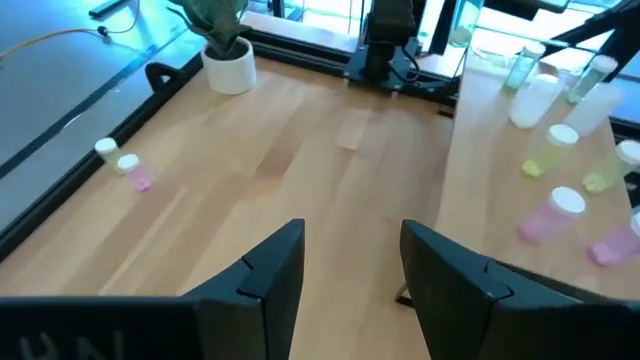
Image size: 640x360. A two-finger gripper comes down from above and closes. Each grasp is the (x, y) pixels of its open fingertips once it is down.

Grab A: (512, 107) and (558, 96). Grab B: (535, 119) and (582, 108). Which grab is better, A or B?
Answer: A

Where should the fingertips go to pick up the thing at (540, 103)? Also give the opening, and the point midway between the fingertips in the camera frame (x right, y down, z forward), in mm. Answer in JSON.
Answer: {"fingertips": [[505, 89], [567, 115]], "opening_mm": 77, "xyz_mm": [265, -101, 399]}

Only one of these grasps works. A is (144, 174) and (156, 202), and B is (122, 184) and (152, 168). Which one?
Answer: B

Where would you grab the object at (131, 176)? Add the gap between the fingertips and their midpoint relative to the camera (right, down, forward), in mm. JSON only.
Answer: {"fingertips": [[112, 187], [158, 161]], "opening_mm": 72, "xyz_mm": [-283, -14, 487]}

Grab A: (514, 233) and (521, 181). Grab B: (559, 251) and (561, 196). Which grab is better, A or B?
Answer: B

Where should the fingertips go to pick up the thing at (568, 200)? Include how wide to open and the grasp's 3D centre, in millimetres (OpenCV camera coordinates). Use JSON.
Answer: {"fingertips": [[525, 200], [572, 237]], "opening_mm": 49, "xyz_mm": [210, 33, 299]}

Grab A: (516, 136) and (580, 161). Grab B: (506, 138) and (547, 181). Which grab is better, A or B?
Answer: A

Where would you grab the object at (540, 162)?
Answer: [[525, 141], [569, 167]]

